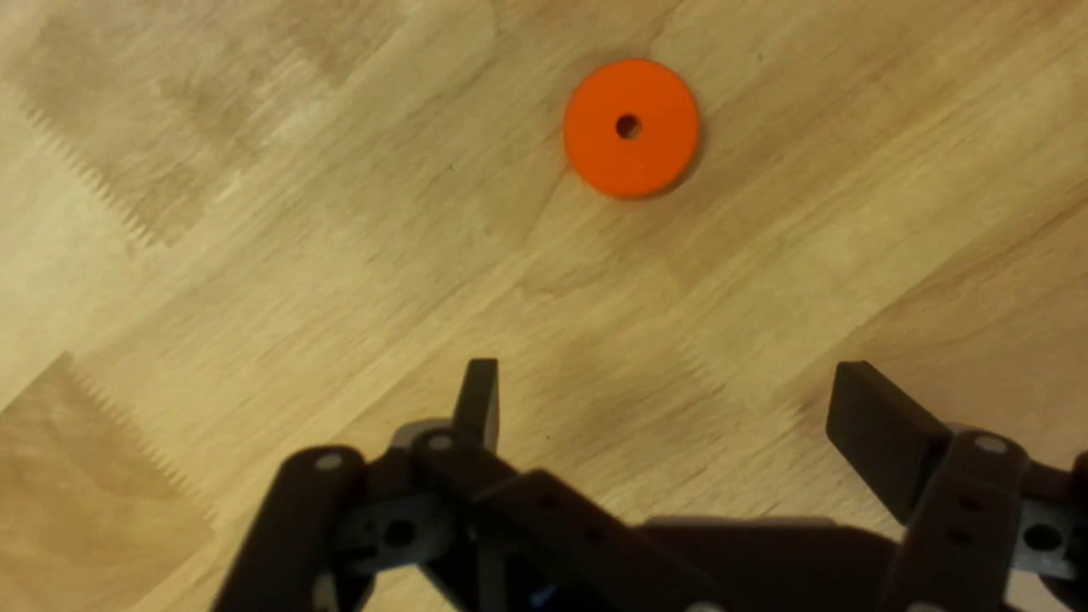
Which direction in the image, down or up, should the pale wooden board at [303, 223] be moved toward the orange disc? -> Up
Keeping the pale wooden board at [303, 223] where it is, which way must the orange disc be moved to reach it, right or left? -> Left
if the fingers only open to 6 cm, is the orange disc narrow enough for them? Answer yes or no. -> Yes
